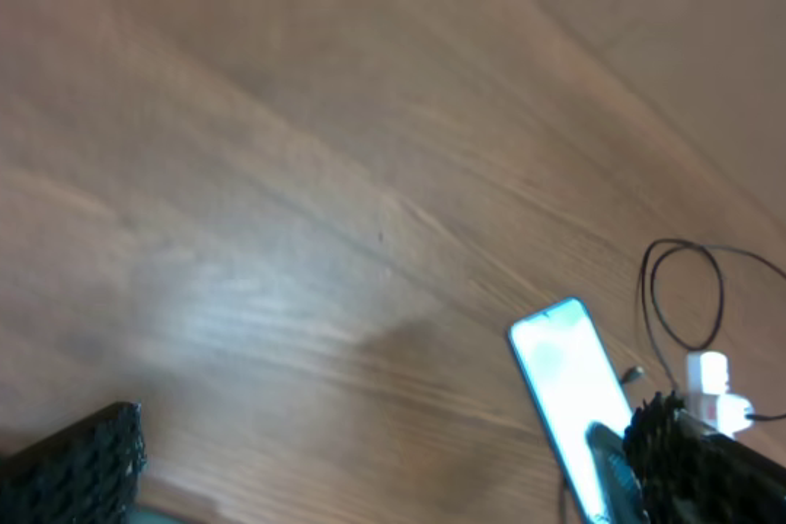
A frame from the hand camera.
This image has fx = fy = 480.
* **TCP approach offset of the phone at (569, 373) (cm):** 20
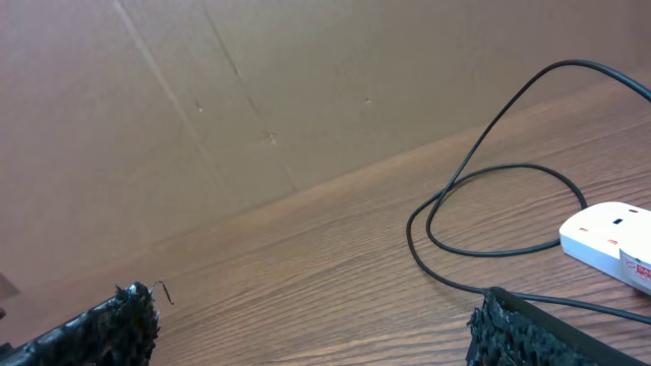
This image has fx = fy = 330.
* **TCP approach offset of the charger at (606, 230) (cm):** 16
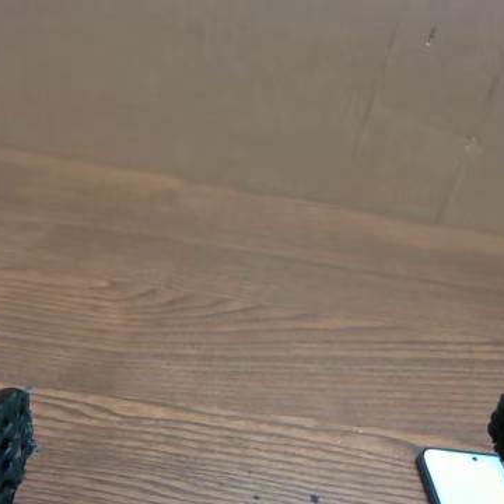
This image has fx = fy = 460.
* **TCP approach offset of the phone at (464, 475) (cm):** 12
